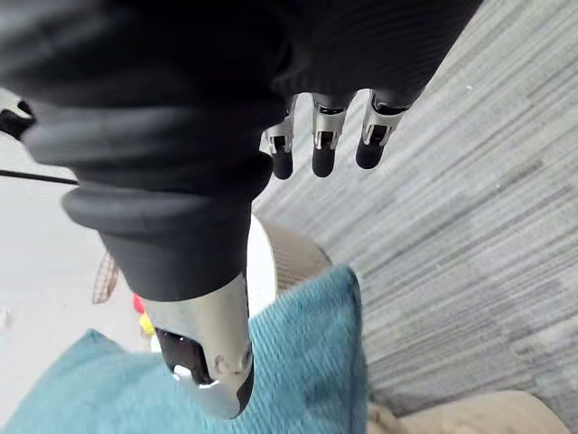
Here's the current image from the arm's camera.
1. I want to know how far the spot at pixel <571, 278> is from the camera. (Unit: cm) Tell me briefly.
The depth is 46.2 cm.
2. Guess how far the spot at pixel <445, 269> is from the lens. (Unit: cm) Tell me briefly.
About 60.9 cm.
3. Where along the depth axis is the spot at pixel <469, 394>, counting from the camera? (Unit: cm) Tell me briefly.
51.5 cm from the camera.
